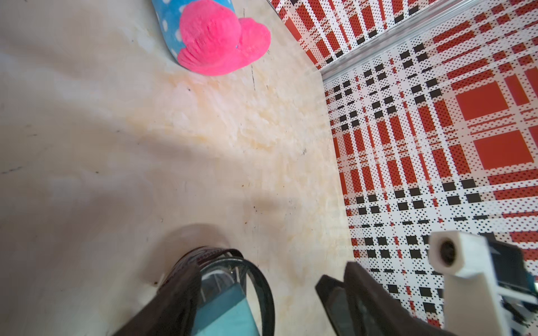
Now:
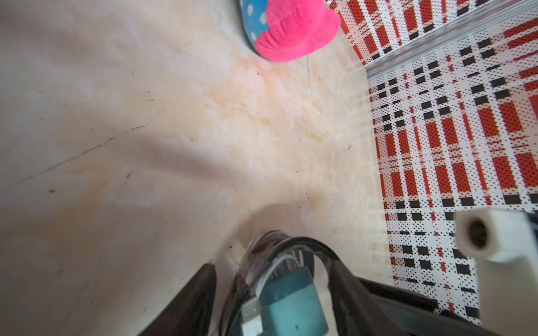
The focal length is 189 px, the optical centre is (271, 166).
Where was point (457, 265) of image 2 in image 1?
[411, 251]
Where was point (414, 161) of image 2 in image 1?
[369, 158]
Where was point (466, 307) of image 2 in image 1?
[420, 288]
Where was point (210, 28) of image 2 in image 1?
[123, 45]
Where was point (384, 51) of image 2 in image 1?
[336, 55]
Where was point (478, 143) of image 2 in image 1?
[420, 138]
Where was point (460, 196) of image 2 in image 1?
[409, 187]
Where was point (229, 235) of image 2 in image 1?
[153, 270]
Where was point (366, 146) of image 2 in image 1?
[324, 148]
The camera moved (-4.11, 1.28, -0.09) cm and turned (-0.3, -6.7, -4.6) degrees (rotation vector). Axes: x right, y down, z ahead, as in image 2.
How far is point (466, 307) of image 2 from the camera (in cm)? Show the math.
Same point in image 1: (420, 288)
Lens distortion: small, but non-square pixels can throw off triangulation
Estimated depth ≈ 41.6 cm
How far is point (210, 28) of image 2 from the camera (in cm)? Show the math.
Same point in image 1: (123, 45)
Lens distortion: small, but non-square pixels can throw off triangulation
Estimated depth ≈ 16.8 cm
